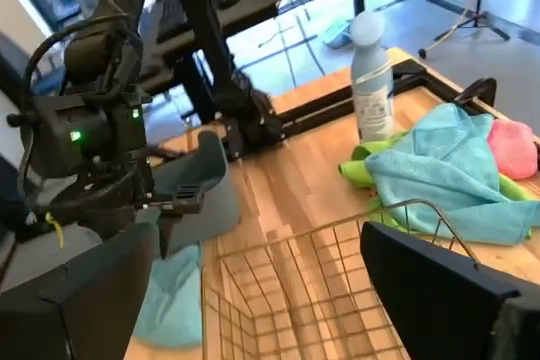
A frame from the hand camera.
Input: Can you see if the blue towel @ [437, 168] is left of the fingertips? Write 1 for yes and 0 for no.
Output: 0
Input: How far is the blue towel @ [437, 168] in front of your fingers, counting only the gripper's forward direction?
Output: 338 millimeters
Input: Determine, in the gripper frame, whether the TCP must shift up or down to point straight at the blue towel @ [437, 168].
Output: down
